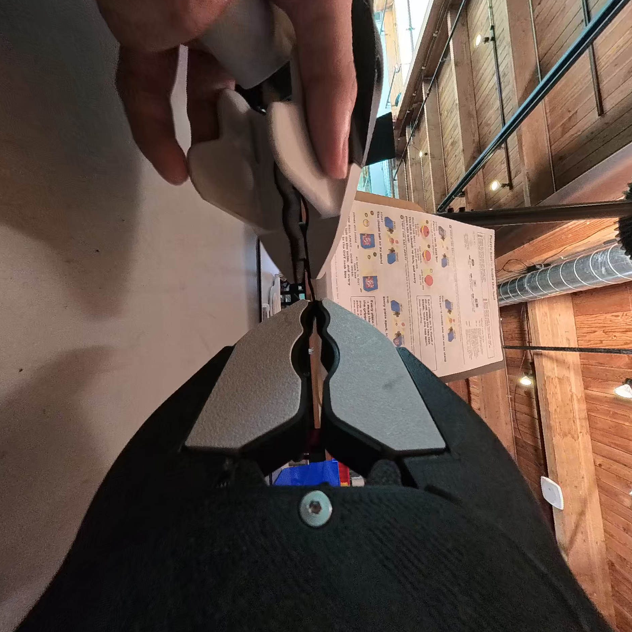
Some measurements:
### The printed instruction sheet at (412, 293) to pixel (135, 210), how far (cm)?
about 39cm

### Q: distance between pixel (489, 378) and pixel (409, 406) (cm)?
about 490cm

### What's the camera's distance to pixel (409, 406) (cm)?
about 7cm

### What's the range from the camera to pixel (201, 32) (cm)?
about 9cm

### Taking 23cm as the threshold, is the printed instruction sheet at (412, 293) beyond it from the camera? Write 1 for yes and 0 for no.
1

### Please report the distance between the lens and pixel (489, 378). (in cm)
about 413cm

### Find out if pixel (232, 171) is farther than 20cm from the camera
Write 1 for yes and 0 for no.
0

